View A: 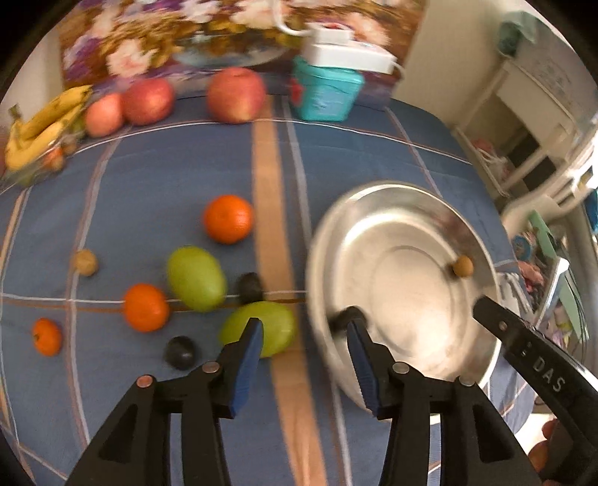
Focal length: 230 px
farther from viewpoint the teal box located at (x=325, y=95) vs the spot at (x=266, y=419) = the teal box located at (x=325, y=95)
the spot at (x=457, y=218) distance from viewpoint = 22.5 centimeters
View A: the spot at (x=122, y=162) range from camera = 19.4 centimeters
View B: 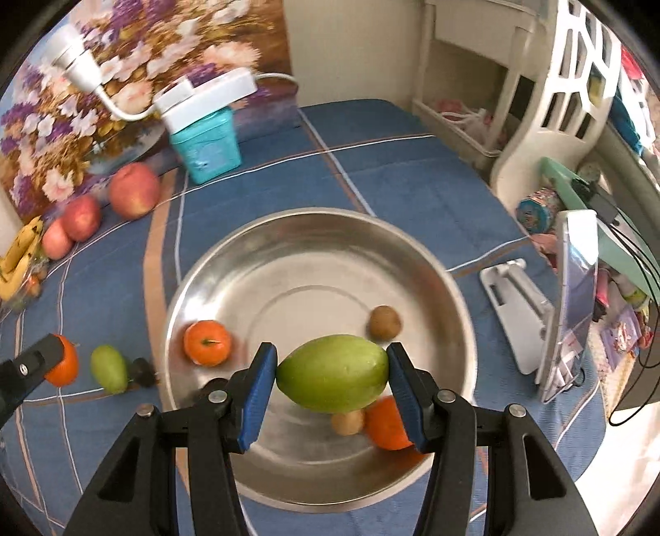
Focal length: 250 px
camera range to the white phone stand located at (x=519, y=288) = 18.9 centimeters
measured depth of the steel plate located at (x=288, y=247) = 22.6 centimeters
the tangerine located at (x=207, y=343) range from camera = 16.8 centimeters
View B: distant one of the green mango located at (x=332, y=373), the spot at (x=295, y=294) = the spot at (x=295, y=294)
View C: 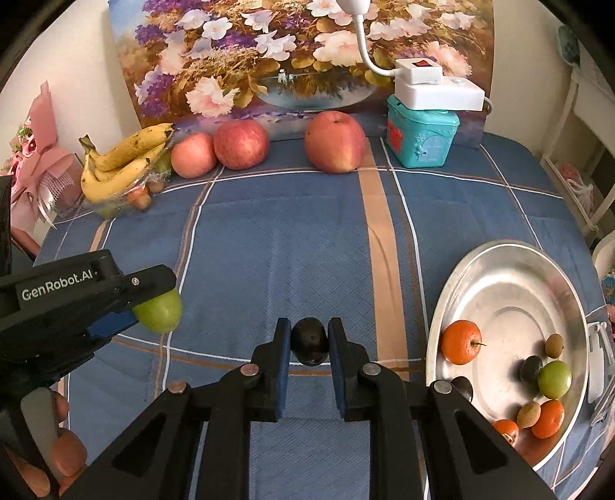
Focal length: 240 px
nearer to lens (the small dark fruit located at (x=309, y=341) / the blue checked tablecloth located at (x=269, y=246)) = the small dark fruit
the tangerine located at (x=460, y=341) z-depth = 14.3 centimeters
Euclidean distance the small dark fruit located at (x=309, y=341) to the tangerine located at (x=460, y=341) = 11.8 centimeters
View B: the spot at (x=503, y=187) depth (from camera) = 27.9 centimeters
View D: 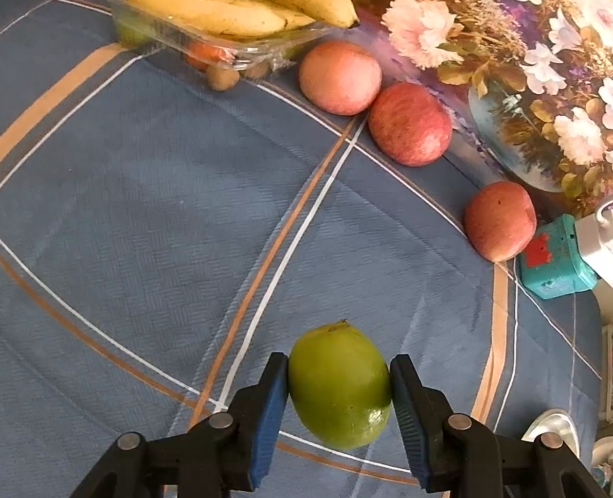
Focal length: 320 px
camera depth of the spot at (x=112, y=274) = 15.4 centimeters
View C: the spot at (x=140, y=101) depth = 25.4 centimeters
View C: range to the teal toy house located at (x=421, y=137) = 23.0 centimeters
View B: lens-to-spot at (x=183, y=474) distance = 13.9 centimeters
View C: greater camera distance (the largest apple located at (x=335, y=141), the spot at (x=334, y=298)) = the largest apple located at (x=335, y=141)
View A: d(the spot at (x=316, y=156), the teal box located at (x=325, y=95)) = 9.7 centimeters
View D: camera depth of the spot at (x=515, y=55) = 21.4 centimeters
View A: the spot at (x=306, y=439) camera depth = 14.3 centimeters
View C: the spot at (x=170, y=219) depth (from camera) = 27.6 centimeters
